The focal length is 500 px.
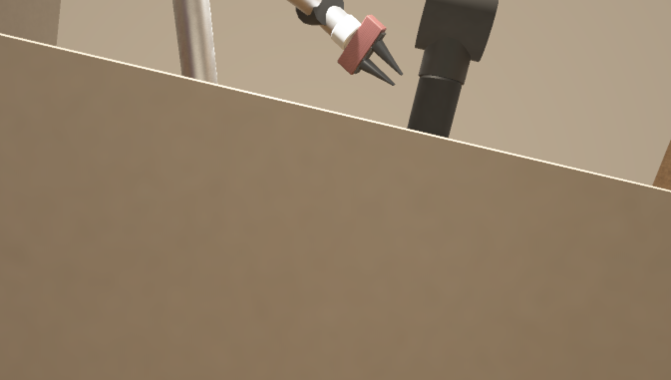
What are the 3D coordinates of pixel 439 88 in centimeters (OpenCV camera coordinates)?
(12.6, -12.4, 61.9)

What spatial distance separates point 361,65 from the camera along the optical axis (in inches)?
45.84

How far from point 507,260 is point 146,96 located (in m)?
0.267

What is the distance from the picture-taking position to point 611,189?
0.345 m

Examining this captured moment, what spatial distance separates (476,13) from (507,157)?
0.324m

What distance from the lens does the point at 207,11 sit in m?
0.864

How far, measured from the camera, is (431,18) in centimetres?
60.6

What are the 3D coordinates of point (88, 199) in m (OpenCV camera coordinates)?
(-0.164, 0.007, 0.325)

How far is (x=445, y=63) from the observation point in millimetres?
614

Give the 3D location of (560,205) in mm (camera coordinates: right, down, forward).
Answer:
(154, 11, 346)

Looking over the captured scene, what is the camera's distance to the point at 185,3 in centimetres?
83.9

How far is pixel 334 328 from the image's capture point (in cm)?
35.6

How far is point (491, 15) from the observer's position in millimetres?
596

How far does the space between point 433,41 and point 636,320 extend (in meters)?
0.388

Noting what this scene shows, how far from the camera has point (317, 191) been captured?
1.095 feet
